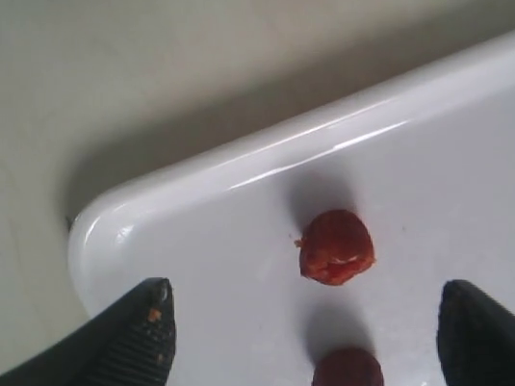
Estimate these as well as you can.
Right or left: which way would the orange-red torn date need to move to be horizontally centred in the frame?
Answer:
left
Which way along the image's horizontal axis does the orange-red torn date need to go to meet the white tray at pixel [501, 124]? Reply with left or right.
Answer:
right
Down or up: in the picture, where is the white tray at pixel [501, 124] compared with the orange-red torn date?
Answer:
up
